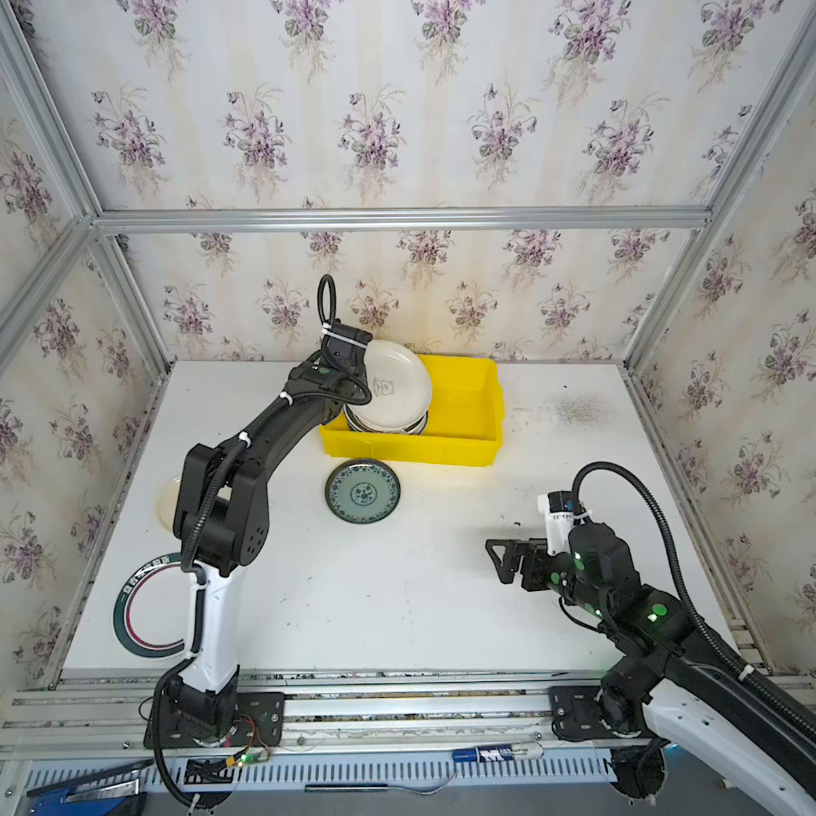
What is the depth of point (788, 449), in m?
0.847
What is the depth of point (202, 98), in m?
0.873
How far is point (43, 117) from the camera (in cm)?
80.5
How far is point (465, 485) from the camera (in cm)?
101.5
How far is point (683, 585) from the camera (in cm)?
55.1
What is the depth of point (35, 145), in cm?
82.4
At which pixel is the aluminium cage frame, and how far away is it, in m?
(95, 225), 0.943 m
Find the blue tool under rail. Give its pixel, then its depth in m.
(70, 798), 0.661 m
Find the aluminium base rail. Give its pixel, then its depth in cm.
(350, 728), 73.8 cm
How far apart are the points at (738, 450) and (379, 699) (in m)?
0.798
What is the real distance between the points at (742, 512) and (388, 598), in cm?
68.9
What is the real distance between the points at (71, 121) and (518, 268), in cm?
91.8
